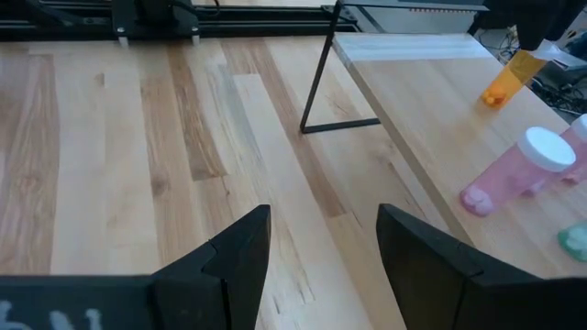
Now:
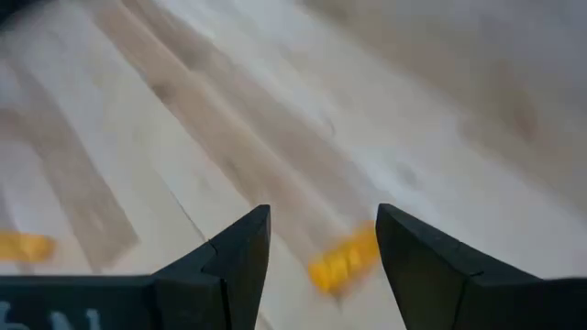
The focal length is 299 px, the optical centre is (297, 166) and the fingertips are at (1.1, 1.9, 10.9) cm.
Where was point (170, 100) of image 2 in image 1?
[158, 194]
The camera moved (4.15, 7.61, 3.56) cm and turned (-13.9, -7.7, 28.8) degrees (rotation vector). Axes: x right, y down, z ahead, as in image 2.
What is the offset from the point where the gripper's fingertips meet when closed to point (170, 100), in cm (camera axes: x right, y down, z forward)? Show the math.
Match in image 1: (158, 194)
Lens distortion: small
Corrected for the turn = (158, 194) rotated by (13.9, 7.7, -28.8) degrees = (216, 175)
Shift in y = 175 − 100 = 75 px
Pixels from centre = 175 − 166 = 9 px
Depth = (focal length × move down − pixels from centre × move ahead) ÷ shift = (299 × 7.61 − 9 × 3.56) ÷ 75 = (2275.39 − 32.04) ÷ 75 = 2243.35 ÷ 75 = 29.9 cm
Right of the camera ≈ -12.9 cm
Down from the camera ≈ -6.7 cm
From the fingertips = (right, down, depth) − fingertips = (-12.9, -6.7, 29.9) − (1.1, 1.9, 10.9) = (-14.0, -8.6, 19.0) cm
Would the fingertips close on that exact spot? no
